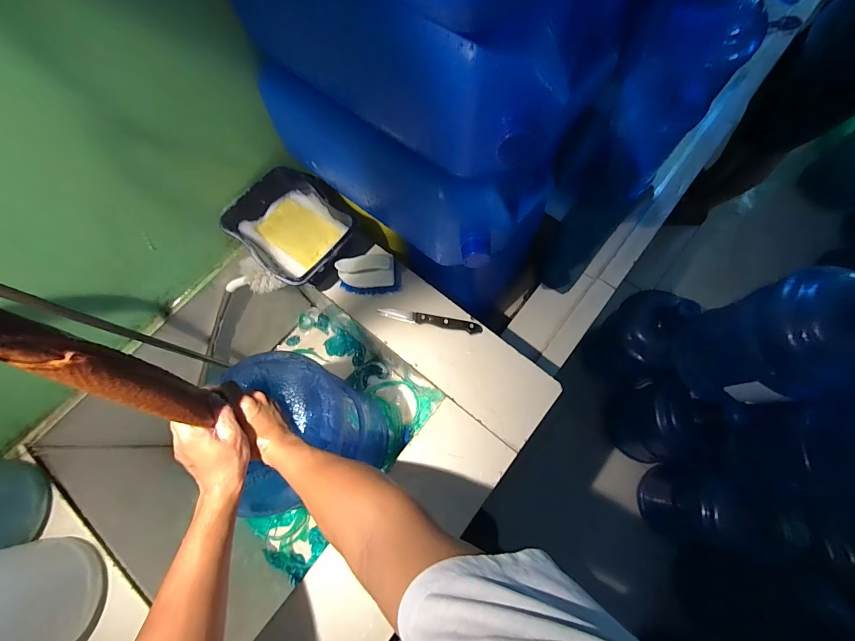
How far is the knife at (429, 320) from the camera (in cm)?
61.9
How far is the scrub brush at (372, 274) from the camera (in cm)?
62.1
